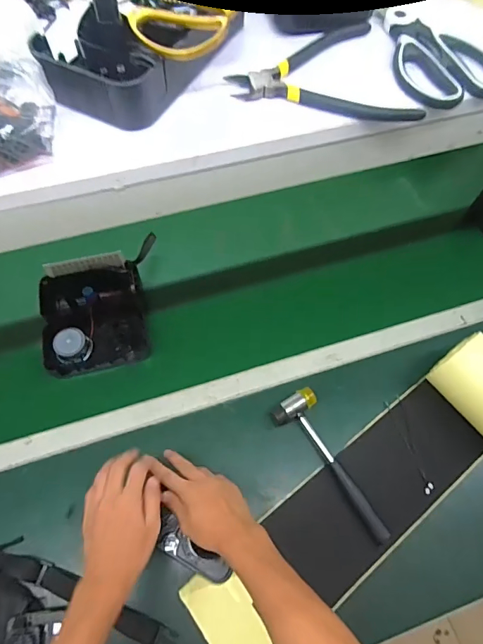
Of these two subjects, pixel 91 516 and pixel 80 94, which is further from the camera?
pixel 91 516

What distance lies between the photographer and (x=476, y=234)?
89.3cm

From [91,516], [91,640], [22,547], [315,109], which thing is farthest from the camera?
[22,547]

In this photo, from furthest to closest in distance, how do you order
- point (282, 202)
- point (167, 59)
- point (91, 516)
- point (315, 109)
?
point (282, 202) > point (91, 516) > point (315, 109) > point (167, 59)

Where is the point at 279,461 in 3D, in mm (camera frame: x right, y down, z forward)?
(62, 228, 680)

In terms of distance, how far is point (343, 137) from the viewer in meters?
0.330

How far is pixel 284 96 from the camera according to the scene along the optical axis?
324 mm

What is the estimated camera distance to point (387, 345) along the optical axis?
0.762 metres

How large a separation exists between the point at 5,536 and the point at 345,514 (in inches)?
20.47

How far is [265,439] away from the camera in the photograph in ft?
2.293

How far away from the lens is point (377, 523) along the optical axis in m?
0.631

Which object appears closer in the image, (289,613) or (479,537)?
(289,613)

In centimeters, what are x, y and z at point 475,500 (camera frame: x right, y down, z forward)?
(36.9, 28.1, 65.6)

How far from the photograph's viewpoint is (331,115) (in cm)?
32.6

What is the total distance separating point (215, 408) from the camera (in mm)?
725

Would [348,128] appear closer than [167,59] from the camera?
No

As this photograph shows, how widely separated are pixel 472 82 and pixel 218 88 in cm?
20.4

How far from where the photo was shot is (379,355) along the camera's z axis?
76.2cm

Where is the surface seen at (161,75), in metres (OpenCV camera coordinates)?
(-0.056, -0.172, 0.292)

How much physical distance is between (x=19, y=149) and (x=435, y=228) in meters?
0.855

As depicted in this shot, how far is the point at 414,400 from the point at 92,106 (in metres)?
0.651

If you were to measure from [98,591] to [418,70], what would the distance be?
0.570 metres

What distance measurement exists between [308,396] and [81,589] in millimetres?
418
